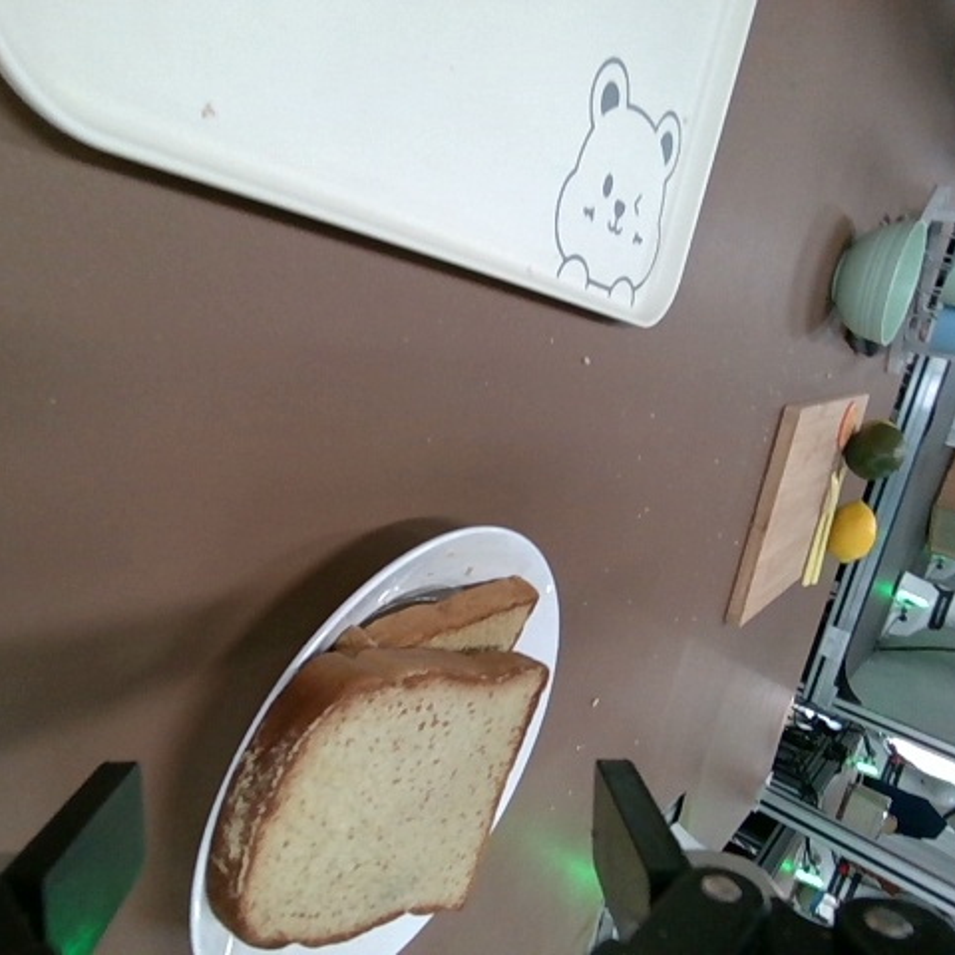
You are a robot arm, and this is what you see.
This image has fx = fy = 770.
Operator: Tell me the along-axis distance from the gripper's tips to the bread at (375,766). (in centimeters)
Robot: Approx. 9.9 cm
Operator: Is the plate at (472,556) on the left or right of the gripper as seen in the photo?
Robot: Right
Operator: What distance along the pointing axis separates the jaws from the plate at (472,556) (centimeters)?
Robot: Approx. 16.5 cm
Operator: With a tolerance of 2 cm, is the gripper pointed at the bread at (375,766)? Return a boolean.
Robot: False
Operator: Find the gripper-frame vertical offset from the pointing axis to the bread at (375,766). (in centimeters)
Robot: Down 4.4 cm
